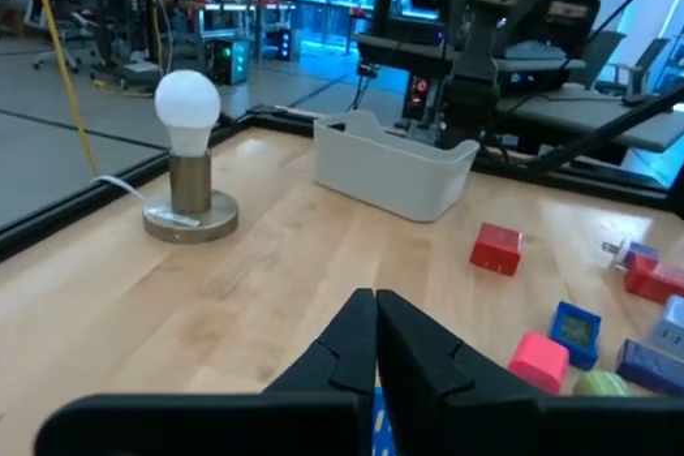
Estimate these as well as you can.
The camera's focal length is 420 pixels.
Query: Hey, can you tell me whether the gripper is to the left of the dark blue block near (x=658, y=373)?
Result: yes
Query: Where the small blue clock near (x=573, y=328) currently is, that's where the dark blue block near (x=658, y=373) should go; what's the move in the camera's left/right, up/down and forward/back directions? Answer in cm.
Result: left 3.8 centimeters, up 2.3 centimeters and forward 4.5 centimeters
